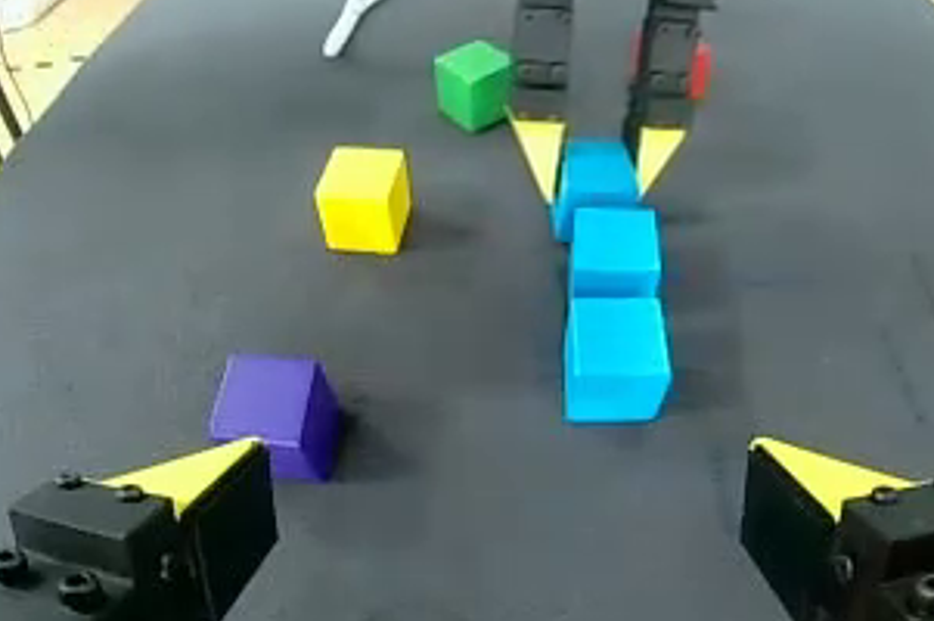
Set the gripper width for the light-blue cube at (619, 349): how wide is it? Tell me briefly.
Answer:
From the image, the width of the light-blue cube at (619, 349) is estimated at 3.1 cm.
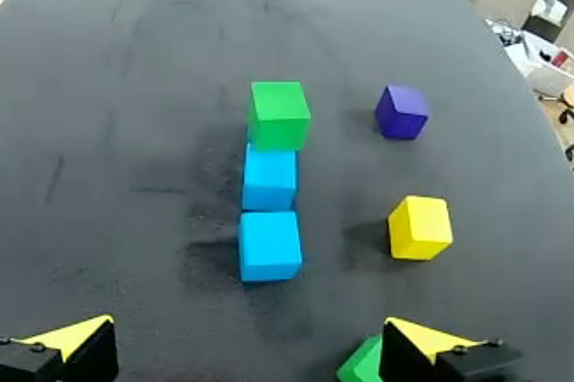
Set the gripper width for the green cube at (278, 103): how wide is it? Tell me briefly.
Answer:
From the image, the width of the green cube at (278, 103) is estimated at 3.3 cm.
